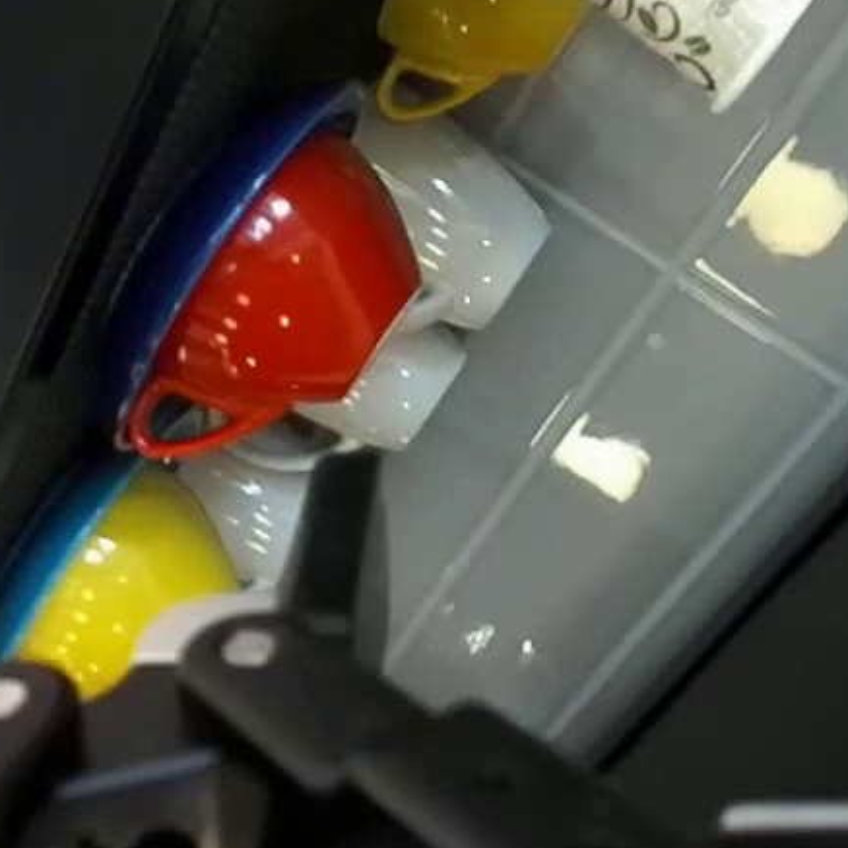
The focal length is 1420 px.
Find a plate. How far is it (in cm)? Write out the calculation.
Position in the image: (229, 185)
Edge pixels: (105, 384), (311, 95)
Apparent size = sqrt((311 - 105)^2 + (384 - 95)^2) = 355 px
Real size: about 10.2 cm
Depth = focal length * real size / apparent size = 1420 * 10.2 / 355 = 40.8 cm
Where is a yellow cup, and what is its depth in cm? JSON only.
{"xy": [478, 10], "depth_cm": 53.8}
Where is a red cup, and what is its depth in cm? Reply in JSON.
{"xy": [307, 286], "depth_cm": 41.1}
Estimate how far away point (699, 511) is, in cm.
75.5
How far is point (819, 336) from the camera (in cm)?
68.8
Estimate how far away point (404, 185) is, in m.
0.589
